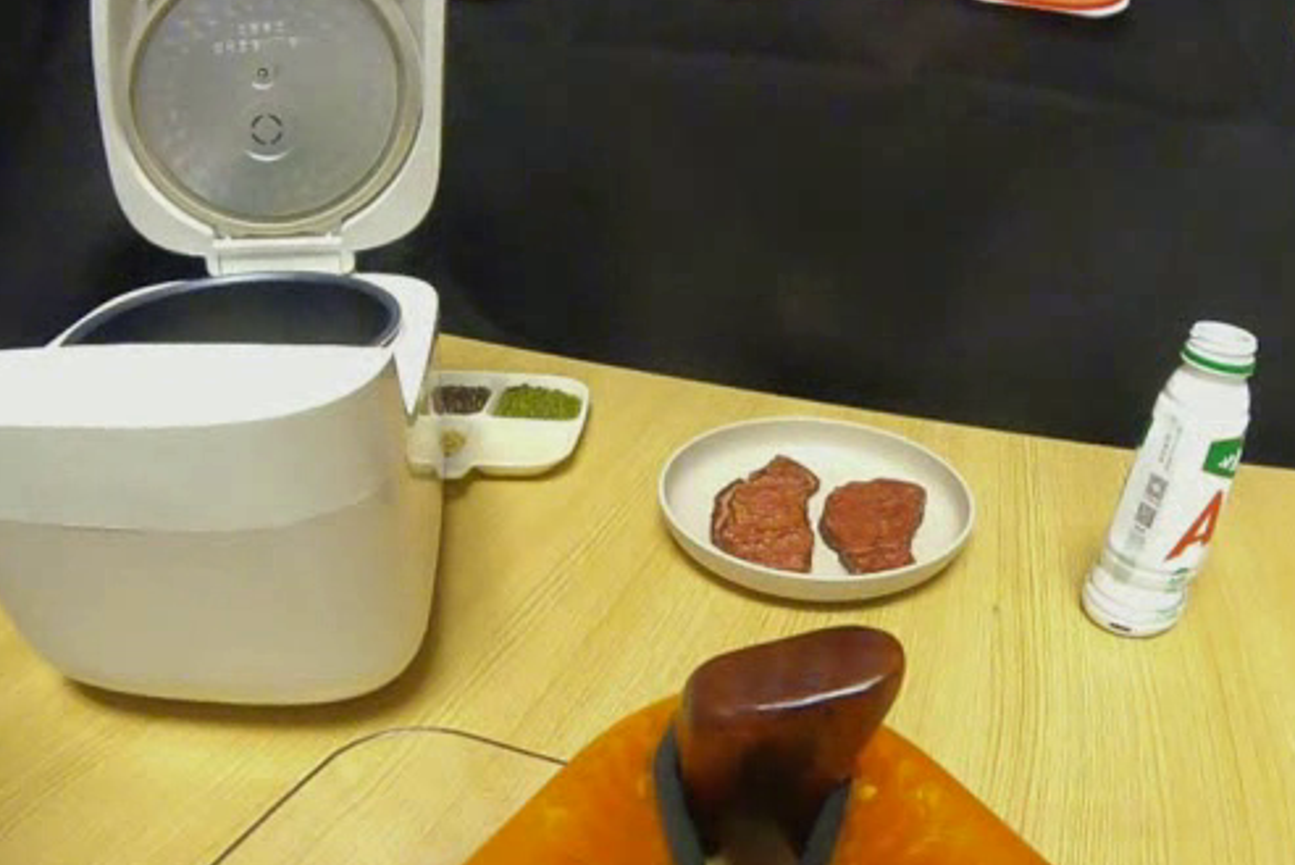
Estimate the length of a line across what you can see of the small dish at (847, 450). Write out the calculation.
True size ≈ 20.6 cm
Opposite edges: (661, 497), (972, 523)
Size in the image = √((972 − 661)² + (523 − 497)²) = 312 px
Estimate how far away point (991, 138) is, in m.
0.69
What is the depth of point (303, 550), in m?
0.28
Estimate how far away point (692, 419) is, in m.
0.70
